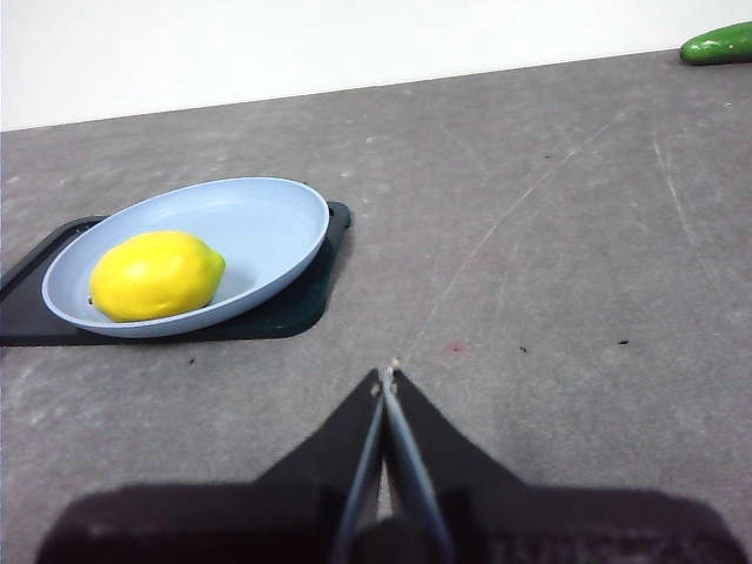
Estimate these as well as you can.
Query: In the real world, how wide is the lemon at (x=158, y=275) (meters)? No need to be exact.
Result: 0.05 m
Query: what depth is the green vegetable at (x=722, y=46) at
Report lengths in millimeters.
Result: 612 mm
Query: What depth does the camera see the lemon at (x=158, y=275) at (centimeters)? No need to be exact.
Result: 32 cm
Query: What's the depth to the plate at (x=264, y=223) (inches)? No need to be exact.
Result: 17 in
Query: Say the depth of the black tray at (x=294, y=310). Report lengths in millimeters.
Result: 342 mm
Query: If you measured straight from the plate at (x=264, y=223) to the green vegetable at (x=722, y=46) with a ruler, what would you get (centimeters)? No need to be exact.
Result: 57 cm
